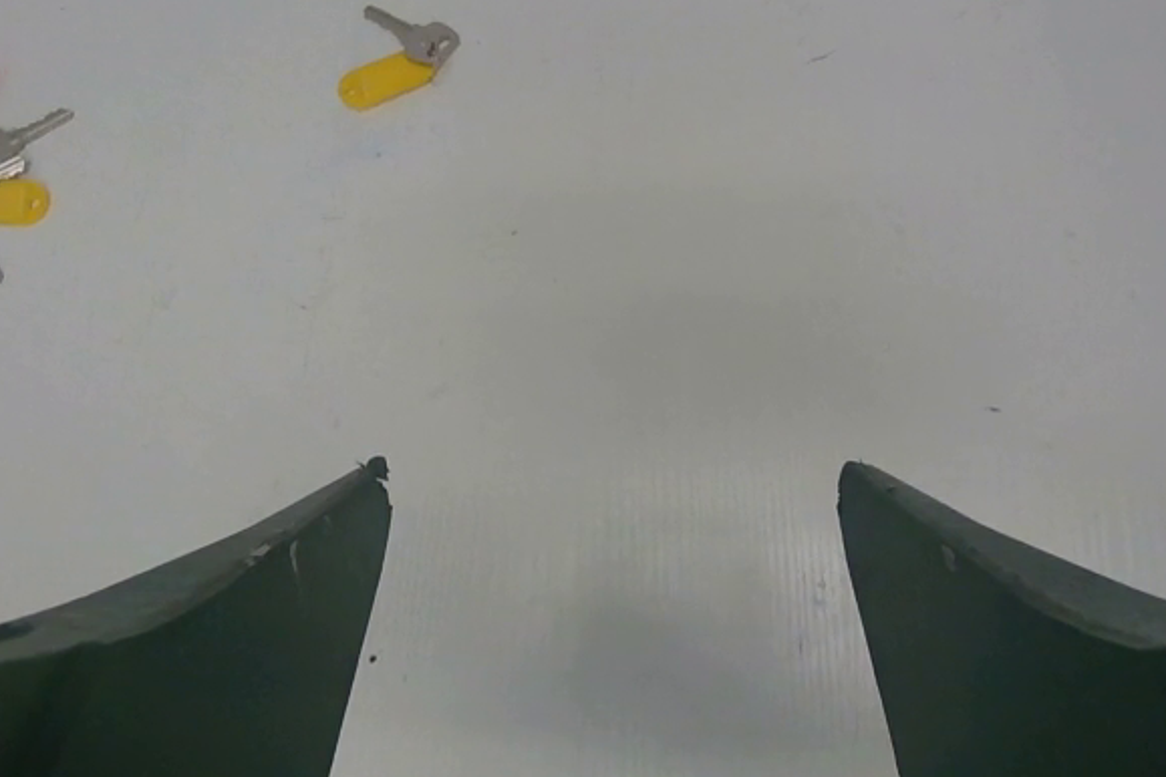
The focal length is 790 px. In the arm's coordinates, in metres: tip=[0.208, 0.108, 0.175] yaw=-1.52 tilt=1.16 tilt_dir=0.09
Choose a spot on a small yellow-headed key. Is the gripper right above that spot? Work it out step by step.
Small yellow-headed key: pixel (367, 87)
Spot straight below the gripper: (656, 549)
Offset right in the image ≈ -0.132 m
Offset up in the image ≈ 0.213 m
Image right, in the arm's axes = (cos(yaw), sin(yaw)) = (cos(-1.52), sin(-1.52)) = (0.051, -0.999)
Image up, in the arm's axes = (-sin(yaw), cos(yaw)) = (0.999, 0.051)
Move = offset right * image right + offset up * image up = -0.132 * (0.051, -0.999) + 0.213 * (0.999, 0.051) = (0.206, 0.143) m
New position = tip + move = (0.208, 0.108) + (0.206, 0.143) = (0.414, 0.251) m
Distance to move = sqrt(0.206^2 + 0.143^2) = 0.251 m
Lined up (within 0.02 m)? 0.251 >= 0.02, so no
